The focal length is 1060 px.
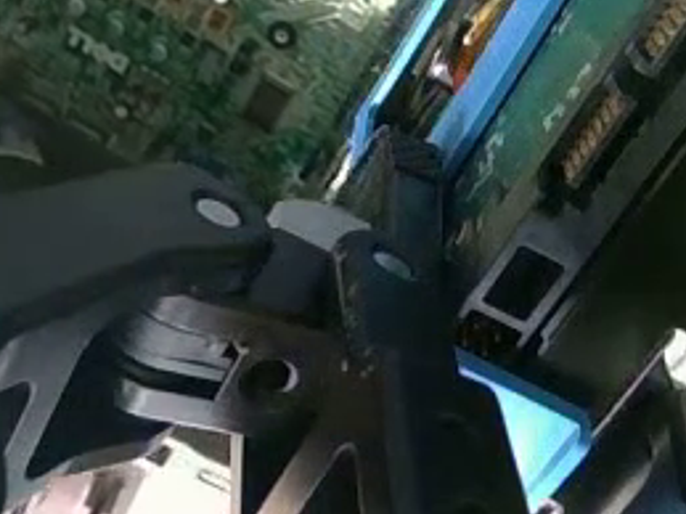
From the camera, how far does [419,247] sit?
127 mm

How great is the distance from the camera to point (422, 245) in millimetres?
128

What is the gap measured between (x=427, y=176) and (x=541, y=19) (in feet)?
0.085

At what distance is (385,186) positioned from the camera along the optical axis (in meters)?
0.144

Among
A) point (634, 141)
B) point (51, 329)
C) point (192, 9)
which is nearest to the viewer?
point (51, 329)

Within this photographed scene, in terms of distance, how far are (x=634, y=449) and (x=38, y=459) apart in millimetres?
67

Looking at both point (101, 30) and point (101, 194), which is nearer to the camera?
point (101, 194)

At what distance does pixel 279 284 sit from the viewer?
0.115m

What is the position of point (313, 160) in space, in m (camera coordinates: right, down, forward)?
(-0.011, -0.040, 0.447)

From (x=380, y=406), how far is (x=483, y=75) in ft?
0.240

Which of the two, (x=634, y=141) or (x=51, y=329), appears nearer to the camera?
(x=51, y=329)

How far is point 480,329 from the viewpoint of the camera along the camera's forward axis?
0.123m

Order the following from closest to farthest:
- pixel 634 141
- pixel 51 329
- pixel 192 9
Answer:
pixel 51 329 < pixel 634 141 < pixel 192 9

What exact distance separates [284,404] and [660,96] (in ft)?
0.168

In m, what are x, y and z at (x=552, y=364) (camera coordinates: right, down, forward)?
(0.025, 0.013, 0.124)

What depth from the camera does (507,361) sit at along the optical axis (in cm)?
12.4

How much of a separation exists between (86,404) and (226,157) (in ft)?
1.165

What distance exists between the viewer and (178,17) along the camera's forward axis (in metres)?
0.427

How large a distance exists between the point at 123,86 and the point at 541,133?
0.345 m

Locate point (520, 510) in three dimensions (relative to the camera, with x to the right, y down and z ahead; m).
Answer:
(0.014, 0.020, 0.083)

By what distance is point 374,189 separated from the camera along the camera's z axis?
14.9 cm

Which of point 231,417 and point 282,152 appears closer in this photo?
point 231,417

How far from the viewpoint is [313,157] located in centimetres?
44.7
